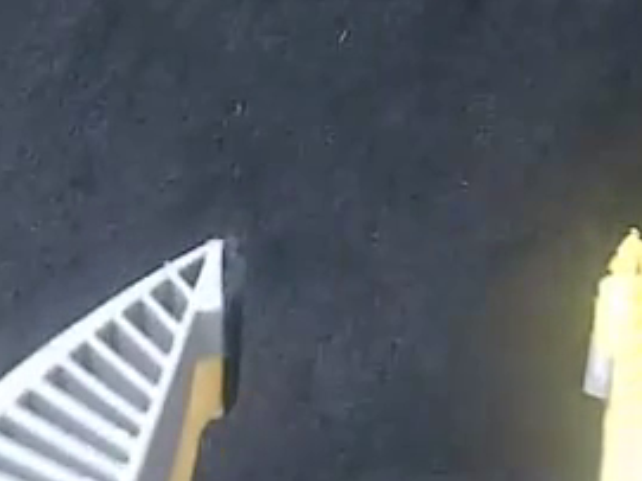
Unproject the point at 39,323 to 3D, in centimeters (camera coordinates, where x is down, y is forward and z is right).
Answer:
(1.8, 24.8, -6.3)

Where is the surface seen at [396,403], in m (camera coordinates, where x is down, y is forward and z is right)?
(0.033, 0.228, 0.016)

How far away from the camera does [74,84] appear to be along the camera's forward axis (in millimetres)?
250

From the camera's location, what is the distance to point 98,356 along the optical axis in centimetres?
11.1

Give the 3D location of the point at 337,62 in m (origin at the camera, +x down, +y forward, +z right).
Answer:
(-0.039, 0.235, 0.004)

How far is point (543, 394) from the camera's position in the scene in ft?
0.725

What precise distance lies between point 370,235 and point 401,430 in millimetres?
40

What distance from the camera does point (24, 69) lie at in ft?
0.831

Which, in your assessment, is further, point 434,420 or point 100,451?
point 434,420

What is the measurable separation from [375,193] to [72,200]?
0.071m

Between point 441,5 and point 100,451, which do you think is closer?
point 100,451

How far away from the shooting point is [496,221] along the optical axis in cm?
22.5

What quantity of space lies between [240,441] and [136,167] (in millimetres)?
65

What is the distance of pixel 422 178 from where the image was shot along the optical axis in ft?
0.752

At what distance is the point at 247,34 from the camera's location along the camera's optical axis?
241 millimetres

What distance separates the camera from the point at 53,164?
250mm

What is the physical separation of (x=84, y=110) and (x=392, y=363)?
0.092 m

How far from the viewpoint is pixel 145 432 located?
0.333 ft

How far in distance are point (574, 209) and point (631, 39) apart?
1.49 inches

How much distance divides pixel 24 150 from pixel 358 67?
0.266 feet
